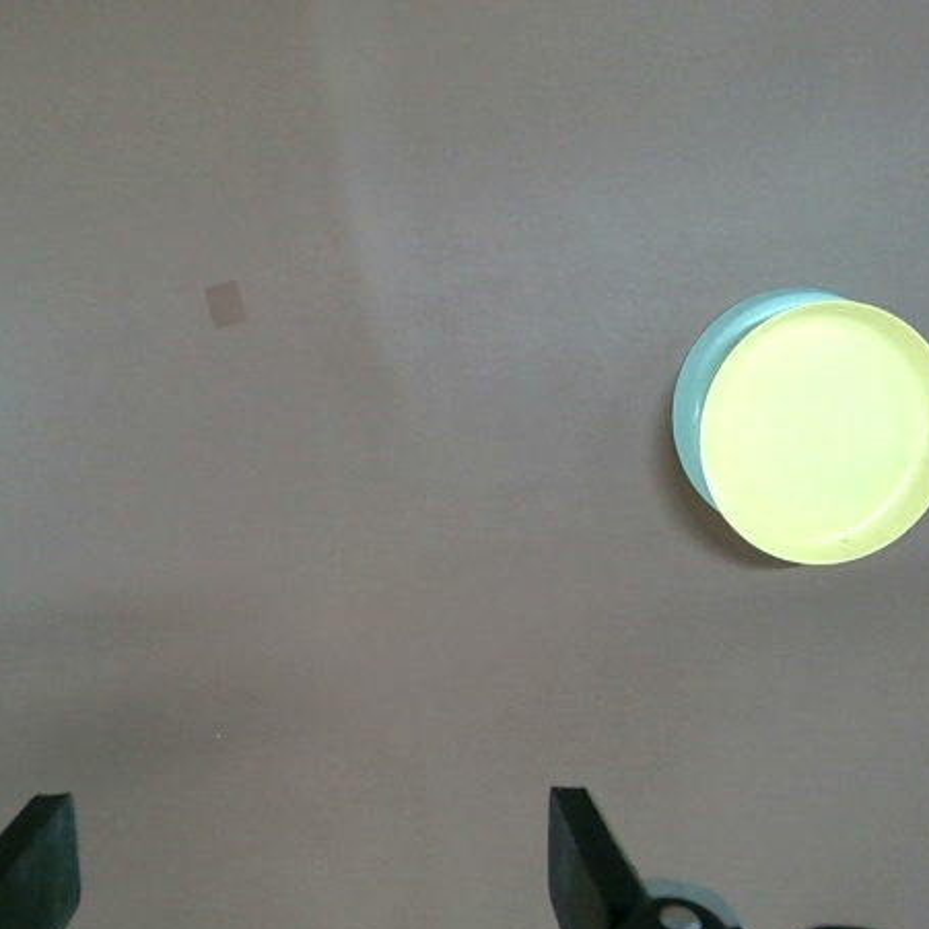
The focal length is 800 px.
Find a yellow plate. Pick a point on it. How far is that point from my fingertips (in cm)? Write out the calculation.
Where the fingertips would meet: pixel (316, 805), depth ~ 16.4 cm
Yellow plate: pixel (829, 406), depth ~ 57.2 cm
Forward = object depth - fingertip depth = 57.2 - 16.4 = 40.8 cm
Right of the fingertips ~ 34.4 cm
Down from the fingertips ~ -13.2 cm
Straight-line distance = sqrt(forward**2 + right**2 + down**2) = sqrt(40.8**2 + 34.4**2 + (-13.2)**2) = 55.0 cm
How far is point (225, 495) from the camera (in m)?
0.58
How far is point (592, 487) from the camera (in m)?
0.59
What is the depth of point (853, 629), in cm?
60.9
